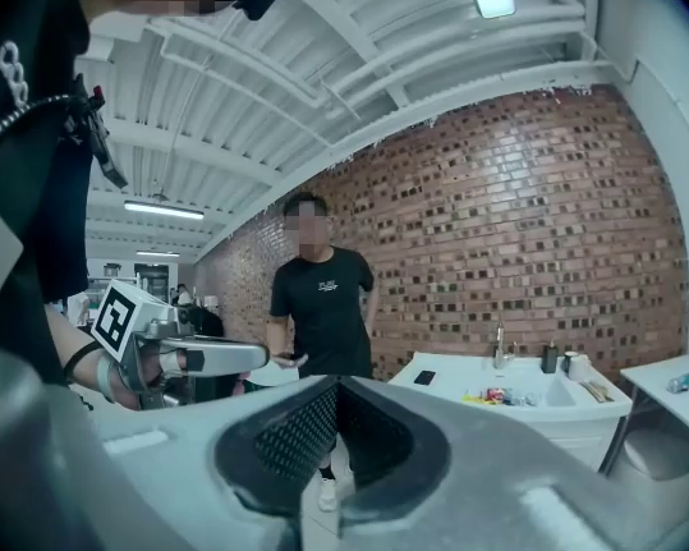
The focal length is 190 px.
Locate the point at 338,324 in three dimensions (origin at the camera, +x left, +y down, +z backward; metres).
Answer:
(0.025, 0.192, -0.750)

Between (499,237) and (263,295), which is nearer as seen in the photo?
(499,237)

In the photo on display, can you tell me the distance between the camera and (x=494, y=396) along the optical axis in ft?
2.304

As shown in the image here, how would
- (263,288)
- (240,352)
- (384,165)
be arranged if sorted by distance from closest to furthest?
1. (240,352)
2. (384,165)
3. (263,288)

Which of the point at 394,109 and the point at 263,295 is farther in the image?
the point at 263,295

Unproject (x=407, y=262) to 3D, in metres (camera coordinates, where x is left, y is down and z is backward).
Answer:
(-0.416, -0.086, -1.256)

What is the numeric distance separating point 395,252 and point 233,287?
111.39 inches

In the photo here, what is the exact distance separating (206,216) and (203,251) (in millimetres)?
1693

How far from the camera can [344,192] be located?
1.620m

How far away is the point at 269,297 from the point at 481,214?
2.242 meters

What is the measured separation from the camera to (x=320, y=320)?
0.742 m

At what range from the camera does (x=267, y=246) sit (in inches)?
92.25

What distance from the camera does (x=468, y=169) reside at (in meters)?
1.018

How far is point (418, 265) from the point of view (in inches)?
47.59

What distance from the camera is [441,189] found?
112.5 cm

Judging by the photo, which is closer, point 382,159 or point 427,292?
point 427,292

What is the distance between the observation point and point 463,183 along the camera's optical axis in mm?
1040

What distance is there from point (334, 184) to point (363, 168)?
1.064ft

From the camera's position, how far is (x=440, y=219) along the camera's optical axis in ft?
3.706

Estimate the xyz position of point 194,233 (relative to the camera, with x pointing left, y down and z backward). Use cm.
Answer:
(363.5, -104.7, -398.5)

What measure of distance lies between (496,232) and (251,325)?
2909mm

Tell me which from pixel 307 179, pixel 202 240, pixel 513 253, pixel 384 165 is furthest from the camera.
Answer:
pixel 202 240

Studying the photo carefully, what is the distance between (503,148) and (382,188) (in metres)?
0.860
